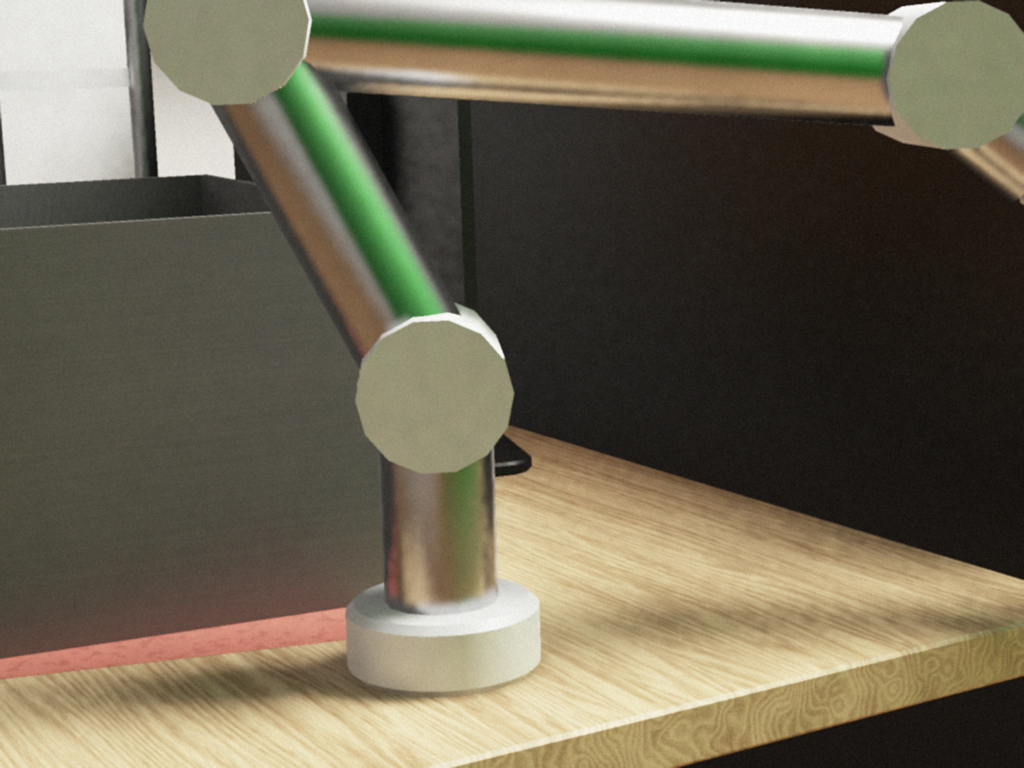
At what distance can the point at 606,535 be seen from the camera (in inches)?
45.43

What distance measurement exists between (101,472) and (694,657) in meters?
0.319

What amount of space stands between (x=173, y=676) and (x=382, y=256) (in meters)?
0.238

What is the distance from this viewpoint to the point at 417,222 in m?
1.244

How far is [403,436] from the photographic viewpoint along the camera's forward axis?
33.52 inches

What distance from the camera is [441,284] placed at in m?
0.872

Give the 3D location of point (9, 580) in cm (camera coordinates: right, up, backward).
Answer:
(-25.7, -10.1, -94.2)

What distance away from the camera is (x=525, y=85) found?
871 mm

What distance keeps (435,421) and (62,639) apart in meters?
0.253

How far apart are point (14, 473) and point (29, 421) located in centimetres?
2.8

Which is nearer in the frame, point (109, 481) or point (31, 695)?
point (31, 695)

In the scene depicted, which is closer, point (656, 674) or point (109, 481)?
point (656, 674)

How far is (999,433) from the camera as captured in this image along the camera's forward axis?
1212 mm

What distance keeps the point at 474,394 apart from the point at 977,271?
0.493m

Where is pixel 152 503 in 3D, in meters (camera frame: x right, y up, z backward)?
(-0.189, -0.063, -0.966)

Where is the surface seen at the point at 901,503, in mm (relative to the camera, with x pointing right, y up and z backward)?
(276, -85, -1304)

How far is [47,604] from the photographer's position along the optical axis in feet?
3.123

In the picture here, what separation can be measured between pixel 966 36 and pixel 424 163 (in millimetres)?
413

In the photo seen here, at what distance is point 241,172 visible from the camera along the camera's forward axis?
2.300 m

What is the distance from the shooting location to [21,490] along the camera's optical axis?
3.078 feet
